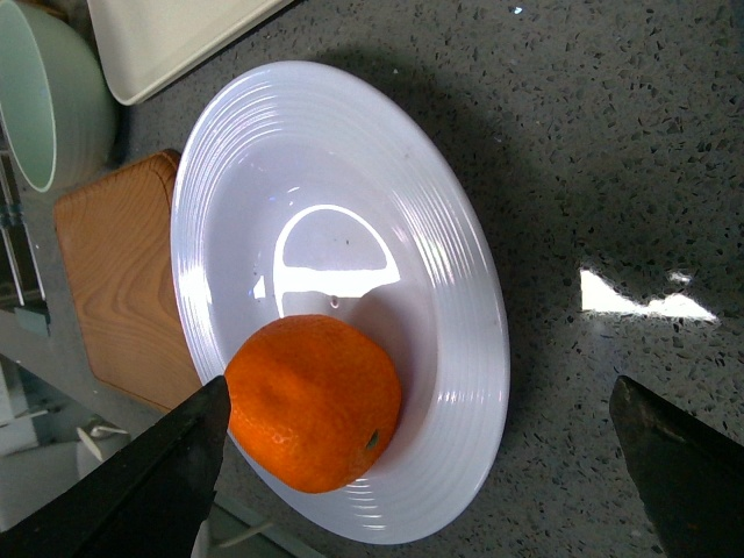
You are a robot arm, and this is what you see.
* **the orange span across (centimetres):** 7
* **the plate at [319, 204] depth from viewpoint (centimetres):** 22
